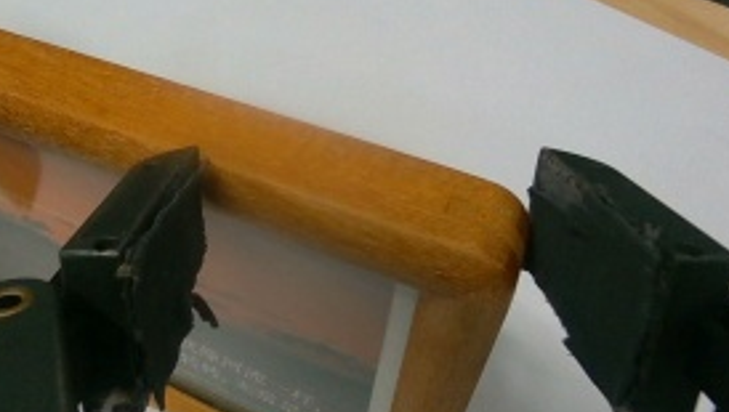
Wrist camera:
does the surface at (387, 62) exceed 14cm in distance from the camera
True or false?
true
